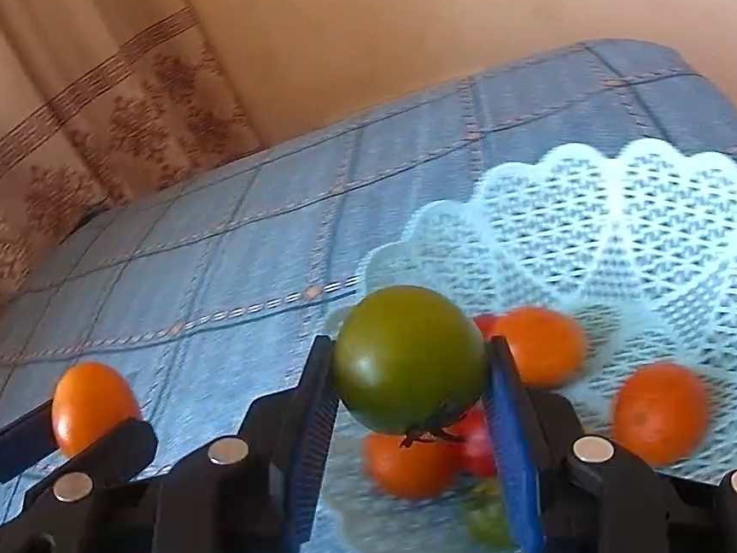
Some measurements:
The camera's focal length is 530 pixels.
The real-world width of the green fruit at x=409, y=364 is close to 33 mm.
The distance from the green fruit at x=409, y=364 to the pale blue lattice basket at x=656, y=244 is 178 mm.
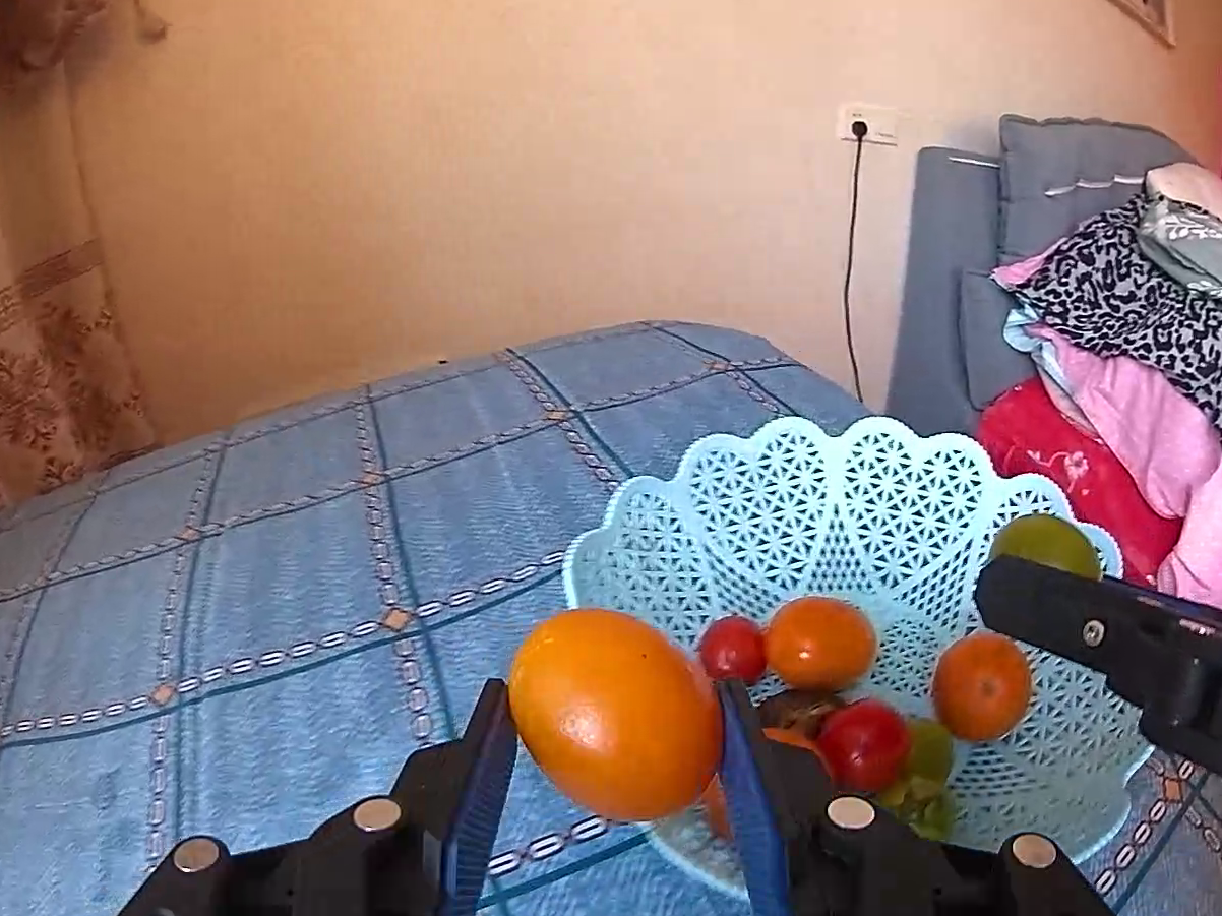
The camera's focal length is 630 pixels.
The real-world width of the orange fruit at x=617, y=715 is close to 43 mm.
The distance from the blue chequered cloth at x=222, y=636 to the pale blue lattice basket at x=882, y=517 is 322 mm.
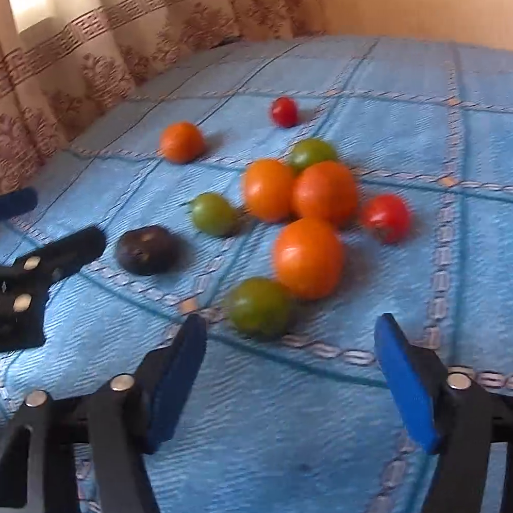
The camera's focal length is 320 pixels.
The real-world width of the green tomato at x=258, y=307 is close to 31 mm.
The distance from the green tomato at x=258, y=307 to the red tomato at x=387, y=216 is 83 mm.
